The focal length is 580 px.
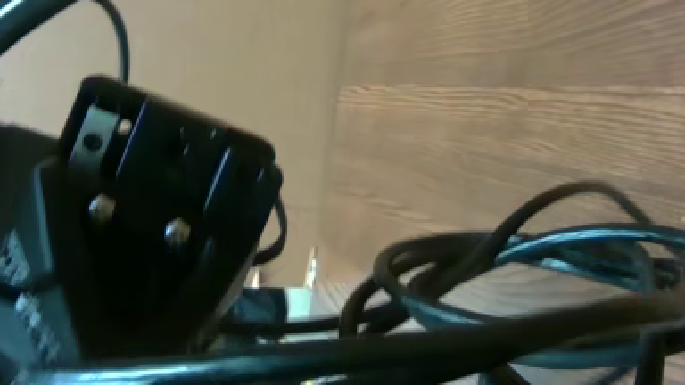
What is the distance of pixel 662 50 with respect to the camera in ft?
1.429

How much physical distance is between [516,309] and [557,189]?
133mm

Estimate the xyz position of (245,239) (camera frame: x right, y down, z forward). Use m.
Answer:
(-0.029, 0.014, 0.173)

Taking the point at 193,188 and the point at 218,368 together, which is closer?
the point at 218,368

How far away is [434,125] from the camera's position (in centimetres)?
73.7

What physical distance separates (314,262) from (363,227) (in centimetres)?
21.1

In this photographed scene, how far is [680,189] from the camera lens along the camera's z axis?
413 millimetres

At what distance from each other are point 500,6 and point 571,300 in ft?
1.068

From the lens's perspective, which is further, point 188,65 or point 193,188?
point 188,65

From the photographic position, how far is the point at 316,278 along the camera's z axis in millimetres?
1079

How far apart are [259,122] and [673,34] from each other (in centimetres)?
71.0

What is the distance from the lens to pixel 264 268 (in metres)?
1.070

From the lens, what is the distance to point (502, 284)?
589mm

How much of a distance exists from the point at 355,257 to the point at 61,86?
1.739 ft

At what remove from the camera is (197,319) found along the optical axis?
158 millimetres

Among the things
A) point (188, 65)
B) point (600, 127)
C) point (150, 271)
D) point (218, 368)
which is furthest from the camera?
point (188, 65)

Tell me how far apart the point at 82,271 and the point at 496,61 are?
56.8 centimetres

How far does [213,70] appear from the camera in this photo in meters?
0.979

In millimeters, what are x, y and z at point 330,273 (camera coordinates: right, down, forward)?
(-19, 140, 1016)

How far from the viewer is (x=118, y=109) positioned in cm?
17.6

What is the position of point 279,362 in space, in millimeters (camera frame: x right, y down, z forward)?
(-9, 24, 84)

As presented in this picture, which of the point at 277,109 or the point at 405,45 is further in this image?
the point at 277,109

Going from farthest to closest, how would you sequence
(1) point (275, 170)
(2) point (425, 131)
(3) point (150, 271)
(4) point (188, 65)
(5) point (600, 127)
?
1. (4) point (188, 65)
2. (2) point (425, 131)
3. (5) point (600, 127)
4. (1) point (275, 170)
5. (3) point (150, 271)
